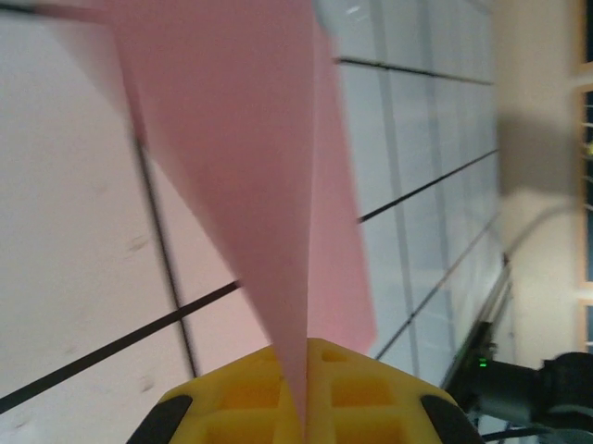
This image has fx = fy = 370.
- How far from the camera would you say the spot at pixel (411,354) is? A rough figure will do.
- 31 cm
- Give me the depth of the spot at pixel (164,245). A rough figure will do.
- 13 cm
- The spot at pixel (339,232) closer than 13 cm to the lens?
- no
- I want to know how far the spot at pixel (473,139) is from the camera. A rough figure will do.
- 47 cm
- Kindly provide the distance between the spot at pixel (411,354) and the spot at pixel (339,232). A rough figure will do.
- 15 cm
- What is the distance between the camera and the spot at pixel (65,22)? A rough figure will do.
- 11 cm
